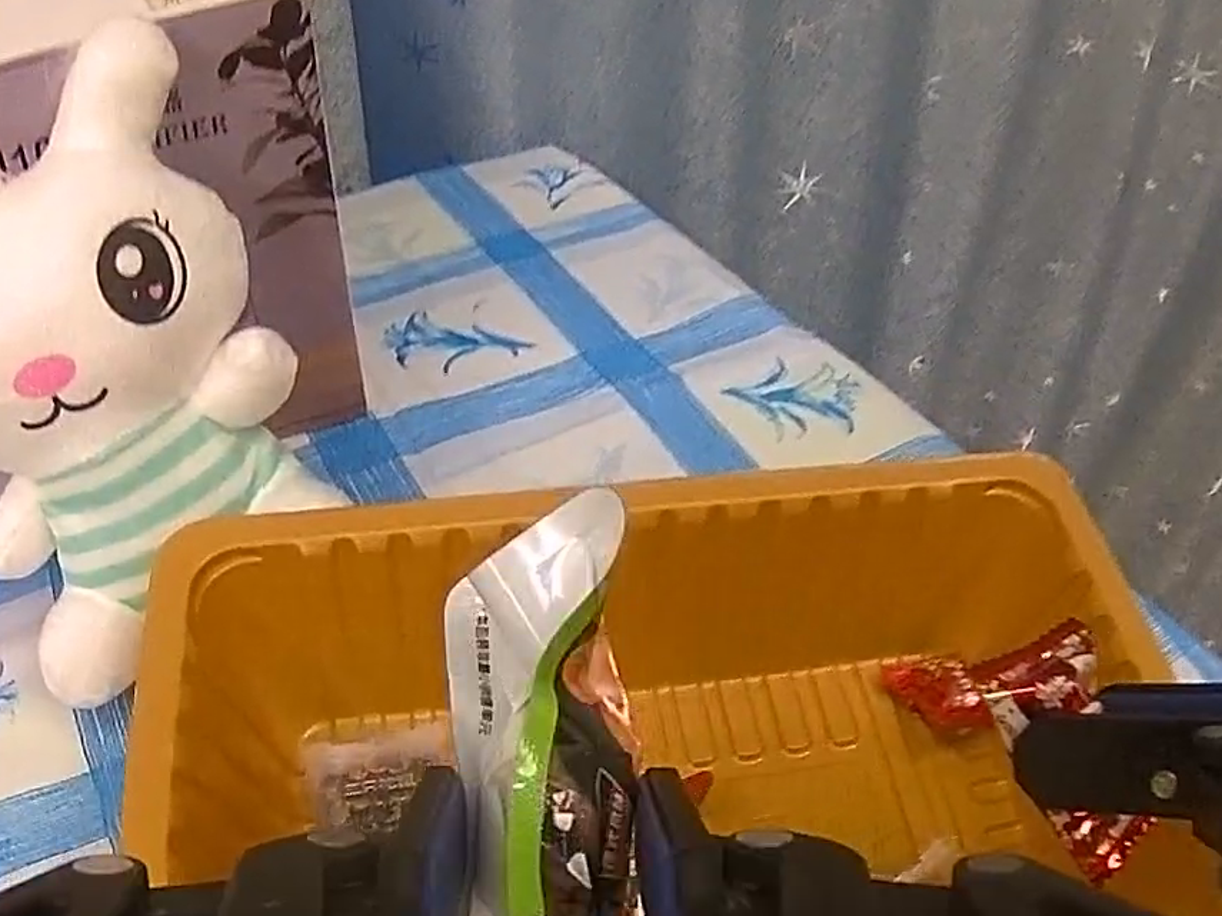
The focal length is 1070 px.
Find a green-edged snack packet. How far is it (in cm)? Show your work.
Location: (546, 748)
Edges: (464, 783), (634, 786)
Size in pixels = sqrt((634 - 464)^2 + (786 - 783)^2) = 170 px
Real size: about 2.3 cm
Depth = focal length * real size / size in pixels = 1070 * 2.3 / 170 = 14.5 cm
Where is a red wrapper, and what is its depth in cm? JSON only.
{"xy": [951, 709], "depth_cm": 30.6}
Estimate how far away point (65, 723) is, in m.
0.323
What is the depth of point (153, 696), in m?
0.251
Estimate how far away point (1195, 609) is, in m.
1.169
